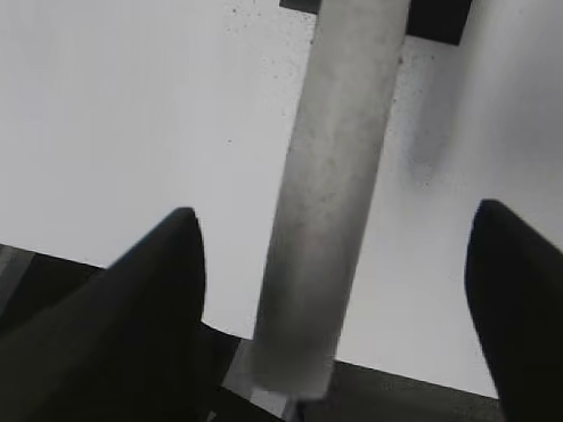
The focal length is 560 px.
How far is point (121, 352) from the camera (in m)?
0.078
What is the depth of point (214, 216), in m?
0.286
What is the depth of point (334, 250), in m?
0.111
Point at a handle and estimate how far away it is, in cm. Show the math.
Pixel: (341, 108)
Endpoints: (294, 127), (381, 145)
Size in the image = √((381 − 294)² + (145 − 127)²) = 89 px
Physical size ≈ 1.7 cm
Depth = focal length × physical size ÷ size in the image = 560 × 1.7 ÷ 89 = 10.7 cm
